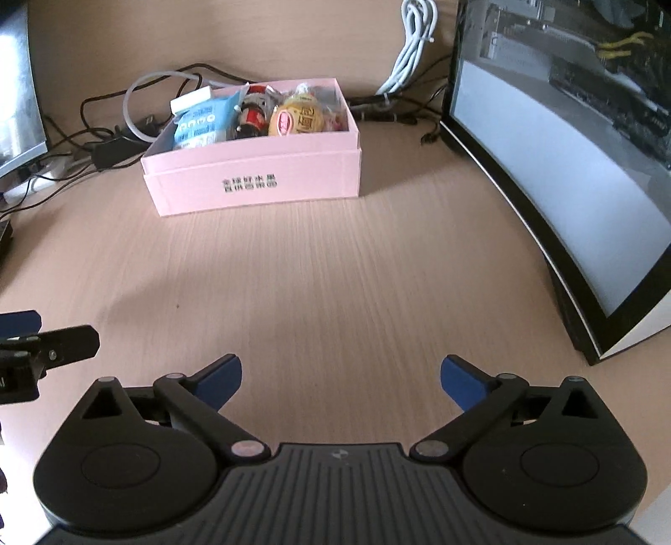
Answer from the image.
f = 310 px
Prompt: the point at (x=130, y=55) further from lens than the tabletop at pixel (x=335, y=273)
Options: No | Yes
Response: Yes

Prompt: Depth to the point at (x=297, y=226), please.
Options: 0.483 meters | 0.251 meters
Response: 0.251 meters

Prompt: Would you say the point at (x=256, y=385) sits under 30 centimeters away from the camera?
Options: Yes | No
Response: Yes

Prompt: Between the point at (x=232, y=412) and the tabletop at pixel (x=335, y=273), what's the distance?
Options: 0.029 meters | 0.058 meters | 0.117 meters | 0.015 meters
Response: 0.117 meters

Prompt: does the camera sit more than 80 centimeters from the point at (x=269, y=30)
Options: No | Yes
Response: No

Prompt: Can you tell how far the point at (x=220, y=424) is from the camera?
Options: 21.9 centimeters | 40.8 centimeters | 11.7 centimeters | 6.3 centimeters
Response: 6.3 centimeters

